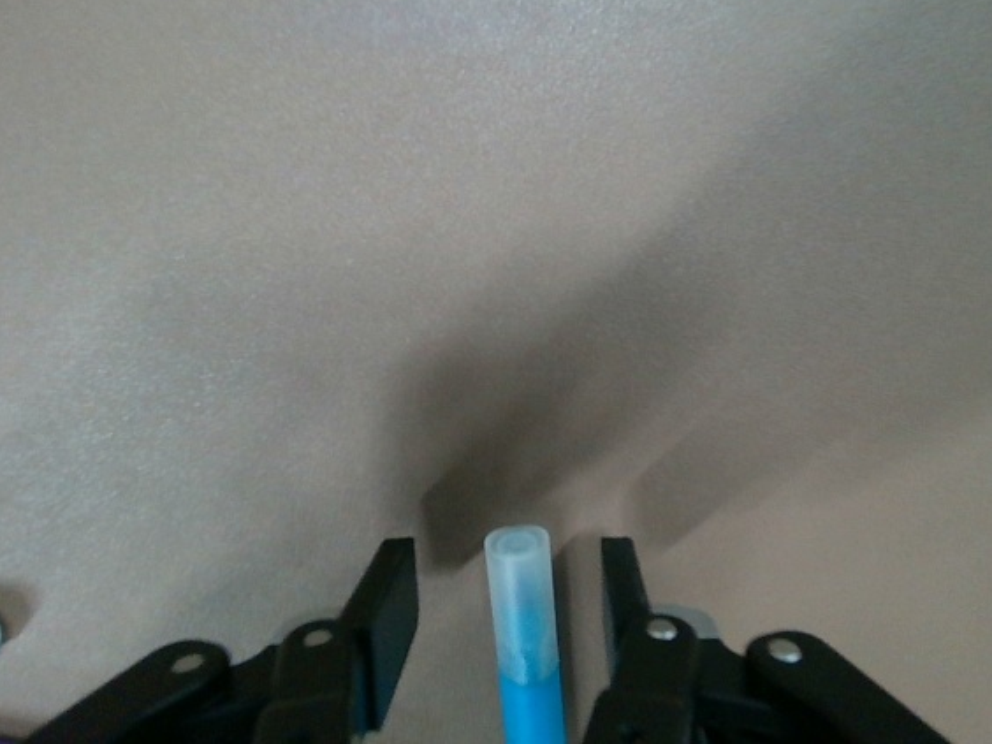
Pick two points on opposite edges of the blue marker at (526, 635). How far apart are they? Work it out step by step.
Real size ≈ 1.5 cm
Edge pixels: (497, 638), (557, 633)
Apparent size = √((557 - 497)² + (638 - 633)²) = 60 px
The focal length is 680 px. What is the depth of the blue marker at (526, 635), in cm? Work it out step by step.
Depth = focal length × real size / apparent size = 680 × 1.5 / 60 = 17.0 cm
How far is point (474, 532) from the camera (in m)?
0.17
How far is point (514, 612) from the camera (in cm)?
16.3
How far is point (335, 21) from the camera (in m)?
0.14
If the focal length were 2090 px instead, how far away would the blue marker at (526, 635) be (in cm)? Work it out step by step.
Depth = focal length × real size / apparent size = 2090 × 1.5 / 60 = 52.2 cm
